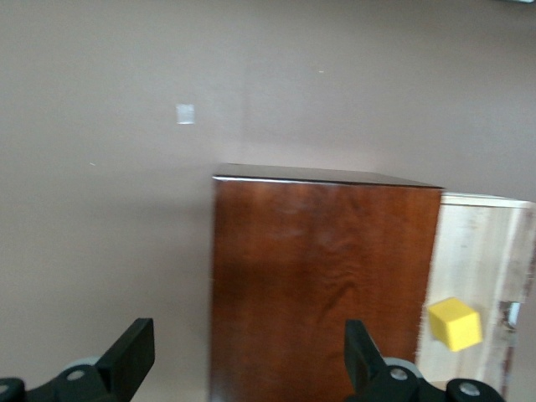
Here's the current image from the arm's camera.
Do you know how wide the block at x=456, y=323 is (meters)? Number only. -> 0.071
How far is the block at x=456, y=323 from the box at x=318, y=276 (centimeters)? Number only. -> 24.5
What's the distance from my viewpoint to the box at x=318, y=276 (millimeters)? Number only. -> 363
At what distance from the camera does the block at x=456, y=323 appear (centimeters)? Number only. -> 45.6
